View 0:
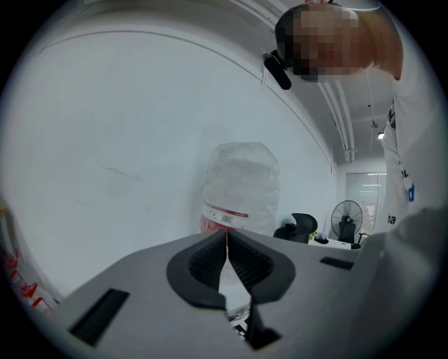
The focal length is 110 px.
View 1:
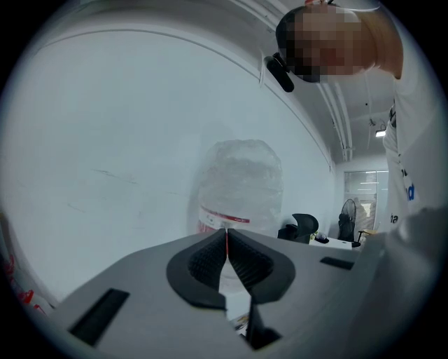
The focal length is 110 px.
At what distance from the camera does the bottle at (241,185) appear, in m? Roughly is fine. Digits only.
0.22

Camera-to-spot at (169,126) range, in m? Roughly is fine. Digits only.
0.36

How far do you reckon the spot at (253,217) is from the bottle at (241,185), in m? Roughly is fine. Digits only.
0.08

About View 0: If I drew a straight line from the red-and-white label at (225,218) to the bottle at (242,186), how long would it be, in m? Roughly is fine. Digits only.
0.09

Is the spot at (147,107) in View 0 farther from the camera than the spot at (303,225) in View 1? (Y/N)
N

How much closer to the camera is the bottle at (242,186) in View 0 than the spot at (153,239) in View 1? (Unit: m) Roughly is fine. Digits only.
0.06

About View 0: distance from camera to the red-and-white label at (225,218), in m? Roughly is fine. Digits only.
0.25

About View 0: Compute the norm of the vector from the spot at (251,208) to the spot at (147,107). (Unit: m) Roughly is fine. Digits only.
0.54

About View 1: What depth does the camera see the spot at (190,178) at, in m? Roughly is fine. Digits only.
0.39

